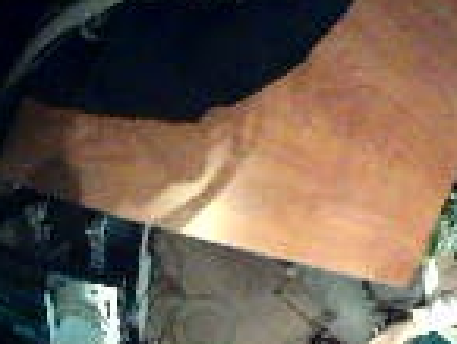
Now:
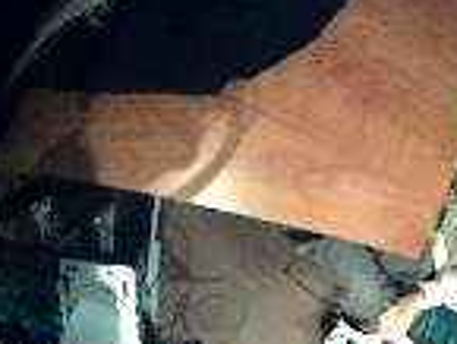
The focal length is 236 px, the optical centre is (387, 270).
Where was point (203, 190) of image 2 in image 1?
[191, 221]
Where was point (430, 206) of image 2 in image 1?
[417, 236]
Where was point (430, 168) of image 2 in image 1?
[418, 197]
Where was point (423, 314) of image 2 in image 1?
[413, 341]
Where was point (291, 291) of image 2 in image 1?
[281, 312]
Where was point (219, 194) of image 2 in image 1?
[206, 224]
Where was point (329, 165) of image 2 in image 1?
[314, 195]
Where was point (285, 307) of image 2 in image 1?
[274, 328]
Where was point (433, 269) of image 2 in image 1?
[424, 296]
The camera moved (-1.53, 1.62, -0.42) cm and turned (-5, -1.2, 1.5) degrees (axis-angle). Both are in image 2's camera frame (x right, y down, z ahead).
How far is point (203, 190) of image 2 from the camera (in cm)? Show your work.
Match in image 1: (191, 221)
Lens distortion: too large to triangulate
Estimated depth: about 21.0 cm
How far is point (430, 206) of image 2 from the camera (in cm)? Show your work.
Match in image 1: (417, 236)
Lens distortion: small
Without the rotation = (417, 236) rotated by (5, 1.2, -1.5) degrees = (421, 214)
Disparity in x = 421 - 430 = -9 px, too small to triangulate
Estimated depth: about 44.3 cm
